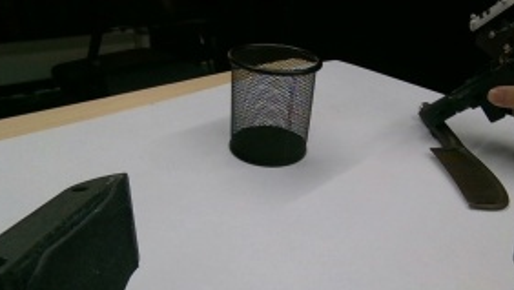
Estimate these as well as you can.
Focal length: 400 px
<question>For a two-finger grasp, how wide is the cup?
A: 0.052 m B: 0.075 m C: 0.106 m</question>
<answer>B</answer>
<question>how big is the cup lengthwise
A: 0.126 m B: 0.231 m C: 0.779 m D: 0.424 m</question>
<answer>A</answer>
